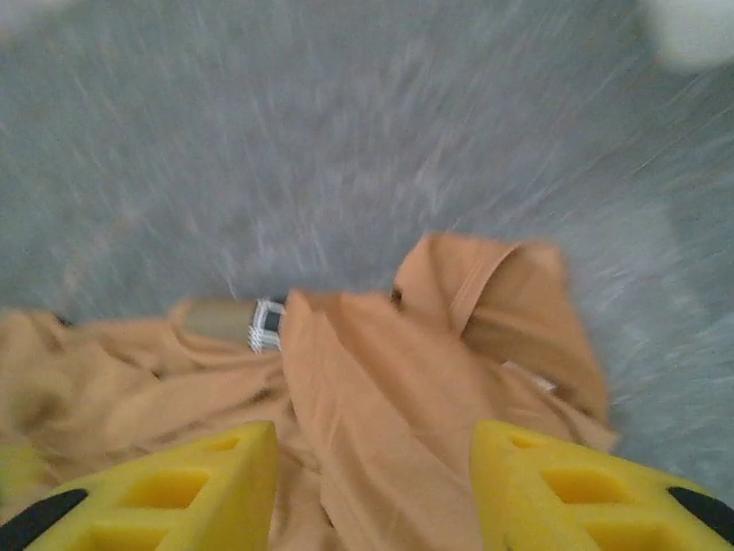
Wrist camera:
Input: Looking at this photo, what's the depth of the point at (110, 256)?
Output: roughly 34.7 cm
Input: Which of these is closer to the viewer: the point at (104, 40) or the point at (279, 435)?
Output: the point at (279, 435)
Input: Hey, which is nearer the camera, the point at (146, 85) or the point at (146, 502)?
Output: the point at (146, 502)
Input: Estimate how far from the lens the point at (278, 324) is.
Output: roughly 26.2 cm
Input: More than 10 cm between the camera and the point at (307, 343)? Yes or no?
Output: yes
